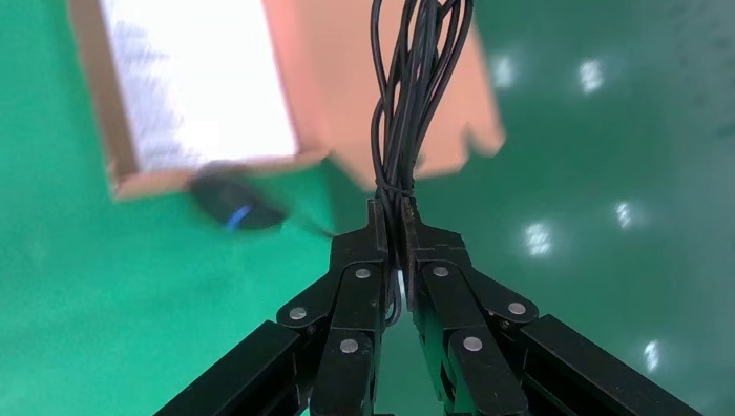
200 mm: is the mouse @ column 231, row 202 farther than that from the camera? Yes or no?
Yes
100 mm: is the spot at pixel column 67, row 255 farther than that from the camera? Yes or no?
Yes
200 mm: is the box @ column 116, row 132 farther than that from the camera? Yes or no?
Yes
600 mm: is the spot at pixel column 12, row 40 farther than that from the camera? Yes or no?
No
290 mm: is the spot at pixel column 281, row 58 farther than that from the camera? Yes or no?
Yes
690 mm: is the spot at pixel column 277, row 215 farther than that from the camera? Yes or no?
No
